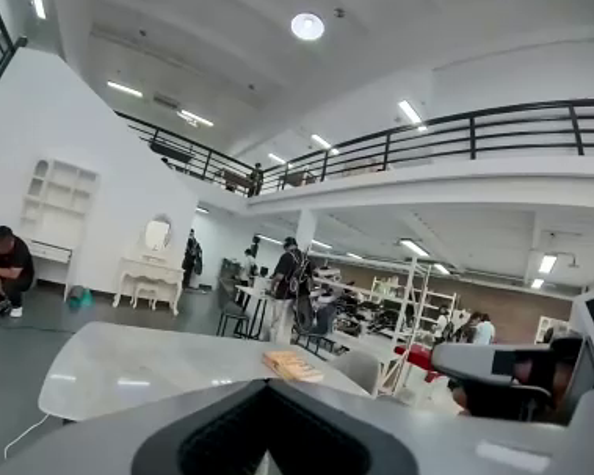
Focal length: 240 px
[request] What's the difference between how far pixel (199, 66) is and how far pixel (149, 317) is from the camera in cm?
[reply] 243
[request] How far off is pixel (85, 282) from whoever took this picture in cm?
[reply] 270
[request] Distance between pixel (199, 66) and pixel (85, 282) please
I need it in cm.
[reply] 595
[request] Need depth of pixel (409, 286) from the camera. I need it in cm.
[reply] 281
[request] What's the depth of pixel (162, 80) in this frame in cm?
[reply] 569
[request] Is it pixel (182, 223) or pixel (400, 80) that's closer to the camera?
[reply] pixel (182, 223)
